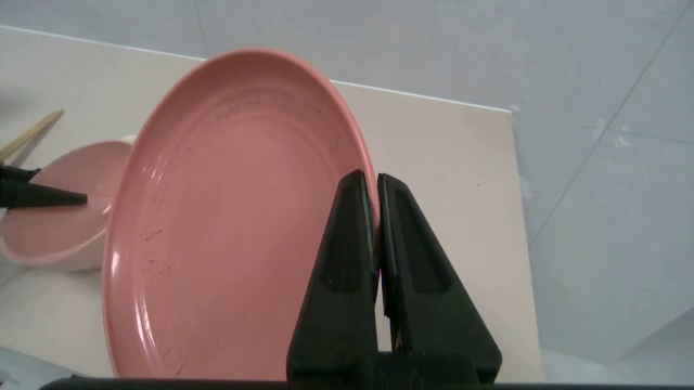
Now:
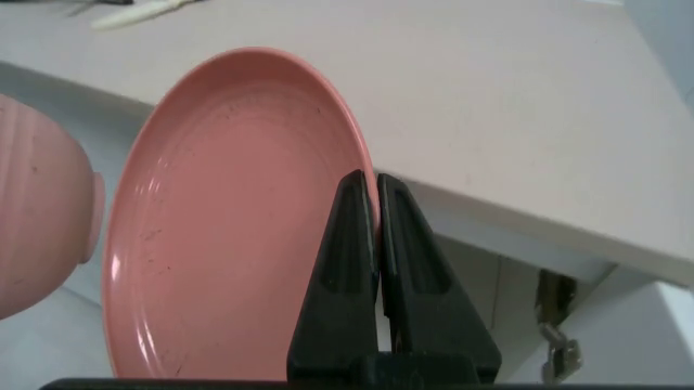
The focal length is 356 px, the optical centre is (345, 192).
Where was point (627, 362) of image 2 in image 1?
out of view
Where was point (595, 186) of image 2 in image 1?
out of view
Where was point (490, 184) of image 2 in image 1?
out of view
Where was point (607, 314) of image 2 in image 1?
out of view
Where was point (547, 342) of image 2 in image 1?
out of view
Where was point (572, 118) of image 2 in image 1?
hidden
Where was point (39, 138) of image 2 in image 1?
out of view
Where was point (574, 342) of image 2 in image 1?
out of view
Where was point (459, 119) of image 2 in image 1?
hidden
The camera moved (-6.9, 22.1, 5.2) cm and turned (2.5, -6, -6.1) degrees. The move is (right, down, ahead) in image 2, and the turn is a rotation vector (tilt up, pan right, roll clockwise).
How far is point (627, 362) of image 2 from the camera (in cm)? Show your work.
In image 1: out of view, so can't triangulate
Depth ~ 20.6 cm
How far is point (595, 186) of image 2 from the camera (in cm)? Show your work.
In image 1: out of view, so can't triangulate
Depth ~ 24.0 cm
